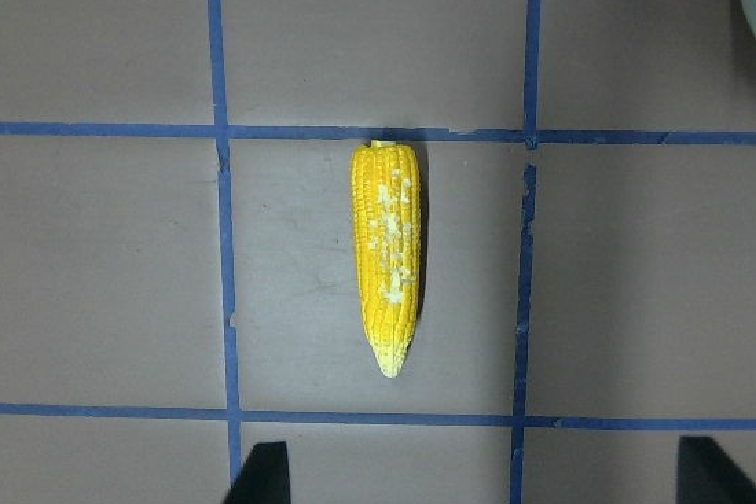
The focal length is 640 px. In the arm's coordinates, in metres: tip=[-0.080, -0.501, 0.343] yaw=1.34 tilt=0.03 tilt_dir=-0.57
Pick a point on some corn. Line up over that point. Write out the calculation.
Corn: pixel (386, 216)
Spot straight below the gripper: (451, 237)
Gap right in the image ≈ -0.046 m
Gap up in the image ≈ 0.024 m
Image right, in the arm's axes = (cos(yaw), sin(yaw)) = (cos(1.34), sin(1.34)) = (0.229, 0.973)
Image up, in the arm's axes = (-sin(yaw), cos(yaw)) = (-0.973, 0.229)
Move = gap right × image right + gap up × image up = -0.046 × (0.229, 0.973) + 0.024 × (-0.973, 0.229) = (-0.034, -0.039) m
New position = tip + move = (-0.080, -0.501) + (-0.034, -0.039) = (-0.114, -0.540) m
Length of the move = √((-0.034)² + (-0.039)²) = 0.052 m
Lined up to begin with (within 0.02 m)? 0.052 ≥ 0.02, so no
